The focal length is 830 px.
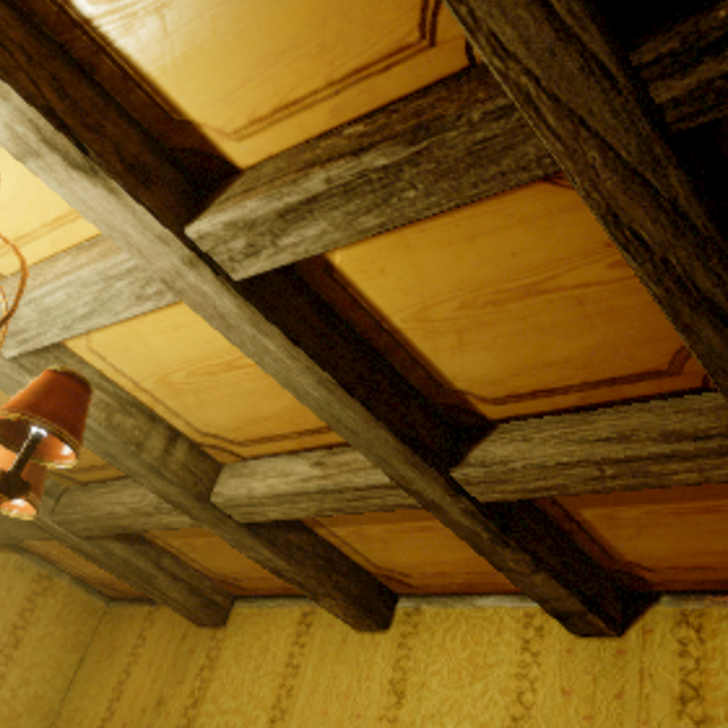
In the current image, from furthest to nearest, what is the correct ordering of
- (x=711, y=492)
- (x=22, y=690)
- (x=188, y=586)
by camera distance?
(x=22, y=690) → (x=188, y=586) → (x=711, y=492)

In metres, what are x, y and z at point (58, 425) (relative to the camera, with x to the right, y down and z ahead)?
(-0.47, 0.09, 1.35)

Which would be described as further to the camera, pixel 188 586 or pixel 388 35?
pixel 188 586

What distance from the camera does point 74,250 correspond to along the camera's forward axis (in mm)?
1801

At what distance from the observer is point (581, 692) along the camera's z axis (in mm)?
2452

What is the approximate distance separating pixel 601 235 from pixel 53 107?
0.92m

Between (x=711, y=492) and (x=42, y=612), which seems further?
(x=42, y=612)

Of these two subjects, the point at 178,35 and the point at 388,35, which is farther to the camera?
the point at 178,35

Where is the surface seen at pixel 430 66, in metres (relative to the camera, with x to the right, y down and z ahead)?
(0.10, -0.44, 1.16)

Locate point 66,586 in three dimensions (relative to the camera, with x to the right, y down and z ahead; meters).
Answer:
(-1.33, 0.96, 4.01)

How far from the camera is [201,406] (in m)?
2.28

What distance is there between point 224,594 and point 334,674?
0.70m

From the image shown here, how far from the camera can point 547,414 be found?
6.08ft

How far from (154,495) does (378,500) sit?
0.86m

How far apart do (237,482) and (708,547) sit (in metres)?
1.26

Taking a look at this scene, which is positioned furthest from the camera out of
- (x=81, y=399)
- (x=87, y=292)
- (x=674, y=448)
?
(x=87, y=292)

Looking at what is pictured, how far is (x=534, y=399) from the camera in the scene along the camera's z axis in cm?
182

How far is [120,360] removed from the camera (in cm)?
219

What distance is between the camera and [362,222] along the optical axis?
132 centimetres

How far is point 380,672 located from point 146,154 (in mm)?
2066

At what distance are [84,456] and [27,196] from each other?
4.20 ft

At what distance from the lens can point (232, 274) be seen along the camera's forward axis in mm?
1538

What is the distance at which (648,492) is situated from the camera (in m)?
2.01
